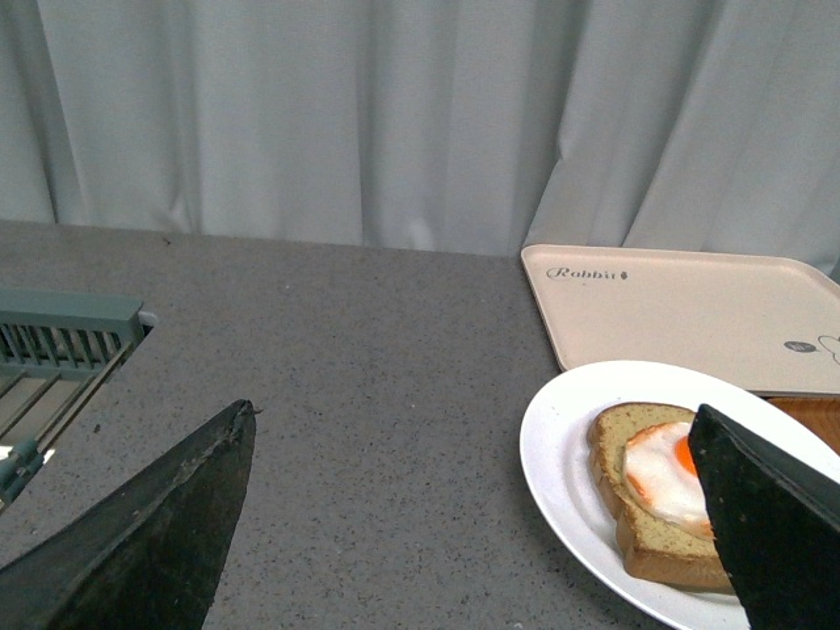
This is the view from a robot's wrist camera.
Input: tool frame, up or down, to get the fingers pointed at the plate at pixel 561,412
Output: down
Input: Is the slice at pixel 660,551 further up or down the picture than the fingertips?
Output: Down
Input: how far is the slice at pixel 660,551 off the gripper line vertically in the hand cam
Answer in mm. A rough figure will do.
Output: down by 185
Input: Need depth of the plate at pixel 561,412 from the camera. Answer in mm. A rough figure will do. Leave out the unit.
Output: 396
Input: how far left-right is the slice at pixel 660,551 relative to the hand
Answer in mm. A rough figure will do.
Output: right by 122
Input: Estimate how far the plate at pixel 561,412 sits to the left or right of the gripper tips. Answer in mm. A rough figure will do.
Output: right by 97
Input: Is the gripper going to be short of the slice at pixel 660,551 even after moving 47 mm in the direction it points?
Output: Yes
